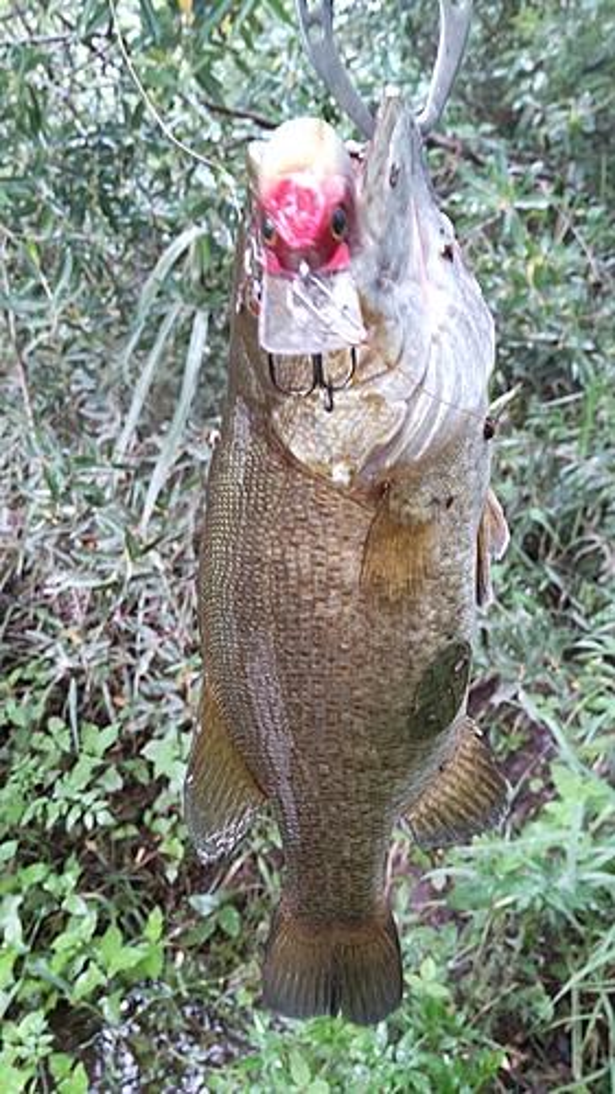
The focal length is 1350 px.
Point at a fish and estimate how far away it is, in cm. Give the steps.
Location: (344, 559)
Endpoints: (331, 1011), (390, 92)
Apparent span = sqrt((390 - 331)^2 + (1011 - 92)^2) = 921 px
Real span: about 37.8 cm
Distance = focal length * real span / apparent span = 1350 * 37.8 / 921 = 55.4 cm
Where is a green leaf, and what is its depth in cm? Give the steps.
Location: (178, 416)
Endpoints: (143, 537), (206, 316)
Apparent span = sqrt((206 - 143)^2 + (537 - 316)^2) = 230 px
Real span: about 11.8 cm
Distance = focal length * real span / apparent span = 1350 * 11.8 / 230 = 69.3 cm
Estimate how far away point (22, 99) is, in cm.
80.4
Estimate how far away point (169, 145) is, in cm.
87.7
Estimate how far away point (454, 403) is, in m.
0.512
